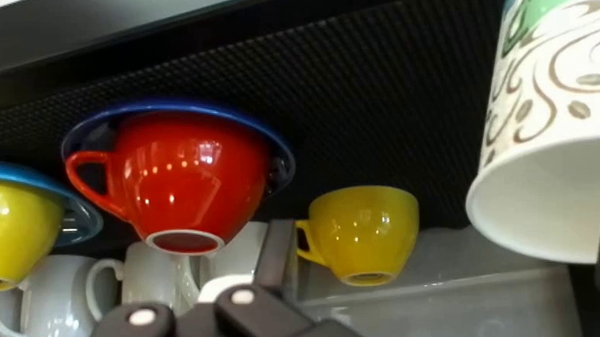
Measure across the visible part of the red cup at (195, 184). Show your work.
Actual span ≈ 8.5 cm
Opposite edges: (123, 129), (246, 223)
Span in the image = √((246 - 123)² + (223 - 129)²) = 155 px
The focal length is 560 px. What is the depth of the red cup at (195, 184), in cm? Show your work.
Distance = focal length × actual span / span in the image = 560 × 8.5 / 155 = 30.7 cm
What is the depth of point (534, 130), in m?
0.164
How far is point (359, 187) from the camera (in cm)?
43.1
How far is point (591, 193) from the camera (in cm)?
19.8
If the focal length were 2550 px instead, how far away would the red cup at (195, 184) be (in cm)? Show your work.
Distance = focal length × actual span / span in the image = 2550 × 8.5 / 155 = 139.8 cm
